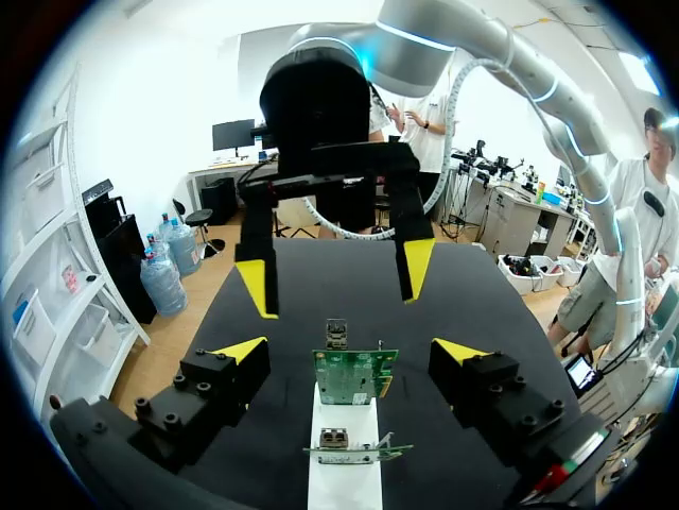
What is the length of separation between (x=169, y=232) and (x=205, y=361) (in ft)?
6.551

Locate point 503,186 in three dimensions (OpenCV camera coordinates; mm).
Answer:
(1489, -708, 1692)

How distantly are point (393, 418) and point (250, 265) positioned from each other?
250 mm

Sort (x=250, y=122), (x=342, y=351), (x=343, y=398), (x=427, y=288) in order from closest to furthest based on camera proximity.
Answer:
(x=342, y=351) < (x=343, y=398) < (x=427, y=288) < (x=250, y=122)

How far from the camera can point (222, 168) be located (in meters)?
1.954

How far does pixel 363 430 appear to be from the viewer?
0.209 metres

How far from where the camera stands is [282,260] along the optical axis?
0.513m

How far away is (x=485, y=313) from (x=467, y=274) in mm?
133

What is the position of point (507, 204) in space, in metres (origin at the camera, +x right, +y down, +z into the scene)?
(1.294, -0.452, 1.446)

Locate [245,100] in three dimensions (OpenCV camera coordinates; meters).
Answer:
(-1.339, -2.067, 2.118)

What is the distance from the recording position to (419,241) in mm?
137

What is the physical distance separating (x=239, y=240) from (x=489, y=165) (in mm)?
2559

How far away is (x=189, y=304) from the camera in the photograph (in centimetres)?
130.9

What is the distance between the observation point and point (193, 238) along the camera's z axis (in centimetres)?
157.8

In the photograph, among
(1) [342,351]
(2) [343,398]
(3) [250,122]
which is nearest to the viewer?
(1) [342,351]

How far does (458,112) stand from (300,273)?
2.832 m

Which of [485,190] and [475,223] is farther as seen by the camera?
[475,223]

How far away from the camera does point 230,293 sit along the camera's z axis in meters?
0.406

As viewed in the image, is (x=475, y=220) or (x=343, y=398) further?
(x=475, y=220)

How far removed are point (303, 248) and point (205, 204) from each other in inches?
95.32

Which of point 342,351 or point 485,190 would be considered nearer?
point 342,351

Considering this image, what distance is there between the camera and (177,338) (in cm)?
105.1

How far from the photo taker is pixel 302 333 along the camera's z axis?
0.346 meters
